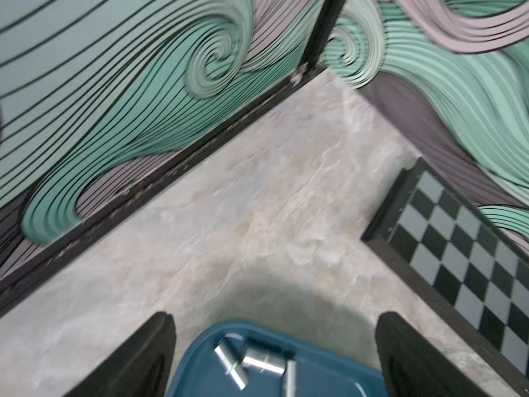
The in-plane displacement between the gripper axis and the silver cylindrical metal socket at [259, 359] amounts to 1.8 centimeters left and 18.9 centimeters down.
Along the tool axis, the silver cylindrical metal socket at [259, 359] sits beyond the tool tip by 9.2 centimeters.
Measured left/right from the fingertips, the chessboard at [510, 311] sits 34.0 centimeters right.
